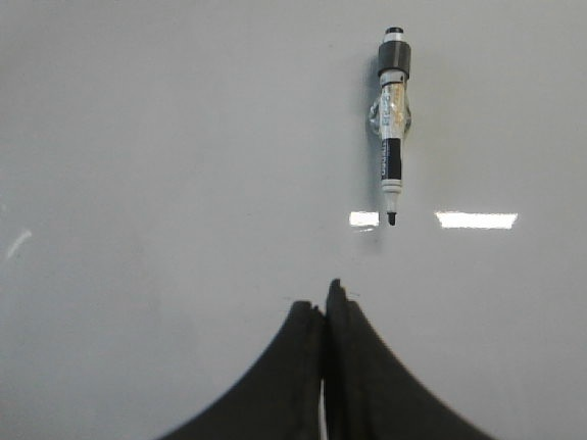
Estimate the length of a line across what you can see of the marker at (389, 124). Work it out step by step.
Physical size ~ 13.7 cm
Endpoints: (389, 28), (389, 224)
Size in the image = 224 - 28 = 196 px
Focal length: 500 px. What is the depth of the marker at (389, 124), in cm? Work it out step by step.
Distance = focal length * physical size / size in the image = 500 * 13.7 / 196 = 34.9 cm
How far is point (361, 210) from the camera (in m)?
0.36
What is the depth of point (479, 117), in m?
0.37
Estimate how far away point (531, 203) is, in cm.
36.3
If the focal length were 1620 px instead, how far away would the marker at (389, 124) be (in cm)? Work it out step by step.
Distance = focal length * physical size / size in the image = 1620 * 13.7 / 196 = 113.2 cm
